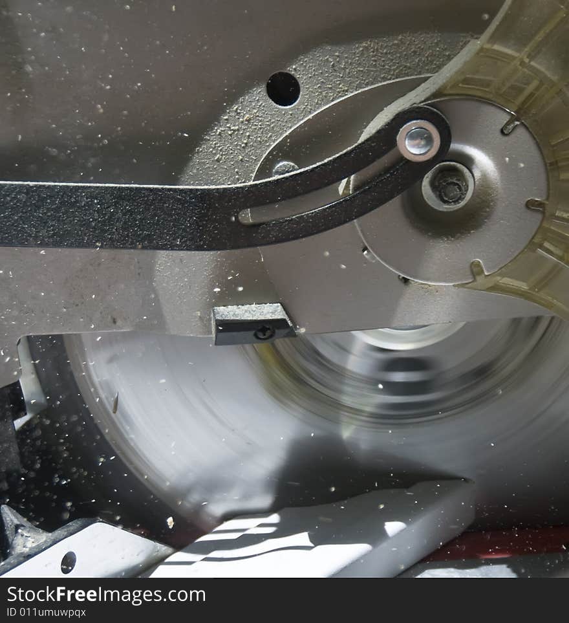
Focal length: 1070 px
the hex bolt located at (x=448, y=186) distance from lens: 14 inches
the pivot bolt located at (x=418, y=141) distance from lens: 13 inches
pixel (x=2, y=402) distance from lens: 15 inches
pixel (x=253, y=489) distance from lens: 17 inches
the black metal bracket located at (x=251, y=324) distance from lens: 14 inches
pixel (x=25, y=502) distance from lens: 16 inches
